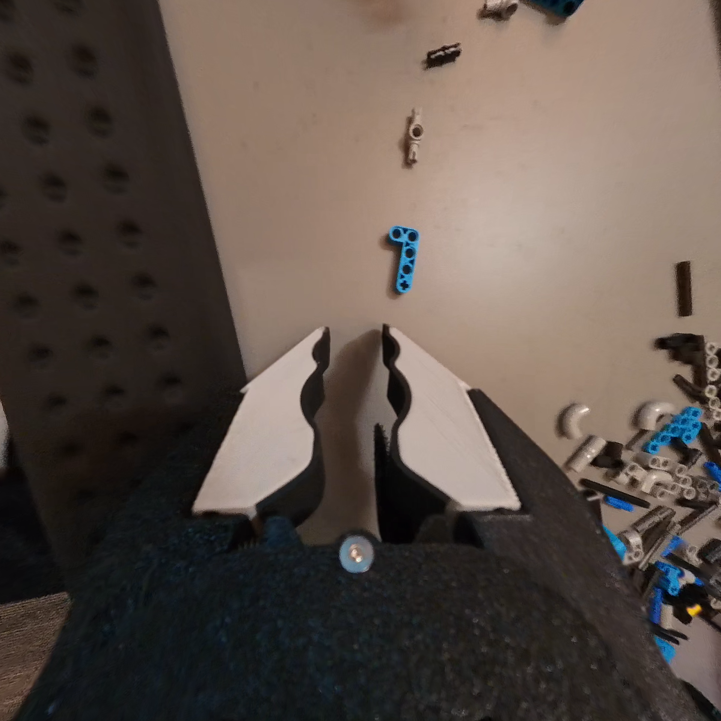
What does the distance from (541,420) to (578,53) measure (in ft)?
0.64

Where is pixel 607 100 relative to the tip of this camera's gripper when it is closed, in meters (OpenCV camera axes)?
(0.131, -0.122, 0.008)

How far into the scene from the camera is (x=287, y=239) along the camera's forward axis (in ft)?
0.50

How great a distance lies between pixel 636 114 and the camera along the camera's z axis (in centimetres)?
16.2

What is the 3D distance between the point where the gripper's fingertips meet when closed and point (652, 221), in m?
0.18

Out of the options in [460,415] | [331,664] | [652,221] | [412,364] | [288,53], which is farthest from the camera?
[652,221]

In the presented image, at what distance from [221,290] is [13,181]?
8.3cm

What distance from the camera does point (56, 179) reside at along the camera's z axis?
0.12m

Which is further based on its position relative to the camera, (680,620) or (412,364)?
(680,620)

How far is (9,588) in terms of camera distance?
0.491ft

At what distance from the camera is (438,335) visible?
164 mm

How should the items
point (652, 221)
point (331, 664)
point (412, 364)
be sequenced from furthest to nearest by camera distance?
point (652, 221) > point (412, 364) > point (331, 664)

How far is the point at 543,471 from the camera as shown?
0.228 ft

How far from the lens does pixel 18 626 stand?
2.719 feet

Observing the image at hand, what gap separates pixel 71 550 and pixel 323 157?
0.708 ft

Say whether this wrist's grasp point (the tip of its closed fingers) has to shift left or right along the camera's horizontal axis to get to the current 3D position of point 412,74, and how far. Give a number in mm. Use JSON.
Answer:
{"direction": "right", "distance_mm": 26}

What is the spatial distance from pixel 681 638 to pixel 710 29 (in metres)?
0.36

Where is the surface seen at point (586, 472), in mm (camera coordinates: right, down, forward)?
(135, 67, 181)

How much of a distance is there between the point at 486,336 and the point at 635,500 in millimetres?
137

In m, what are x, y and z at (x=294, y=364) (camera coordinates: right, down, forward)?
(-0.023, 0.002, 0.105)

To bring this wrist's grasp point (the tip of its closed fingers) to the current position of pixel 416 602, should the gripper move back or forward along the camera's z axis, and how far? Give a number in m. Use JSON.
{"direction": "back", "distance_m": 0.107}

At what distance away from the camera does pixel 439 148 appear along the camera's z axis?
154 mm

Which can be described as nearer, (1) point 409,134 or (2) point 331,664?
(2) point 331,664

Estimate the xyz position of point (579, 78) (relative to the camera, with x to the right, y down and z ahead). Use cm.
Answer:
(11.4, -14.7, 15.7)

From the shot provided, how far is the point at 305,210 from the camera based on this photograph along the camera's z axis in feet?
0.49

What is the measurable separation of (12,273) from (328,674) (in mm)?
176

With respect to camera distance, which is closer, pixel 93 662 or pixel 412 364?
pixel 93 662
